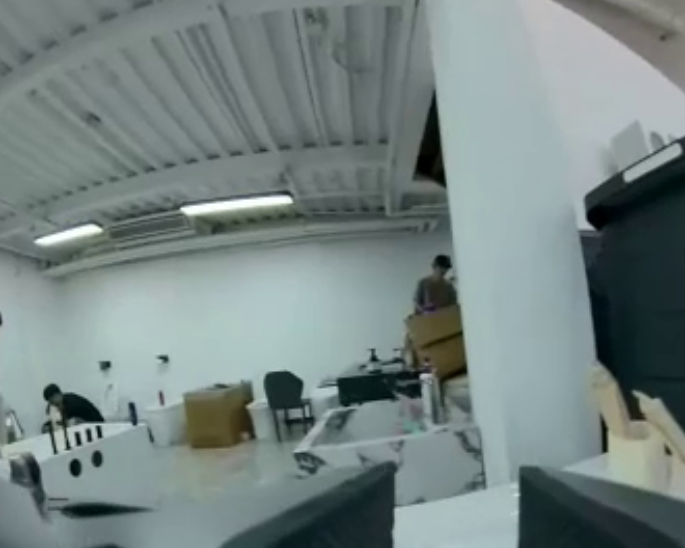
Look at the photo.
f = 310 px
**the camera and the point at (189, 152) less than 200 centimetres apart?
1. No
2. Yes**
1. No

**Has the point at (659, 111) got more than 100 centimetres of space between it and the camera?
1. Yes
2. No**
1. Yes

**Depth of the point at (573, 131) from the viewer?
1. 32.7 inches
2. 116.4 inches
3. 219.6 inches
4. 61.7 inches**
4. 61.7 inches

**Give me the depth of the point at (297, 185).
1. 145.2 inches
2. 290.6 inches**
1. 145.2 inches

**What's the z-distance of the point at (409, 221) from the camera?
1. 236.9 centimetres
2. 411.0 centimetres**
2. 411.0 centimetres

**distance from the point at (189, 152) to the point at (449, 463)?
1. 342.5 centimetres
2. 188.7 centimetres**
1. 342.5 centimetres

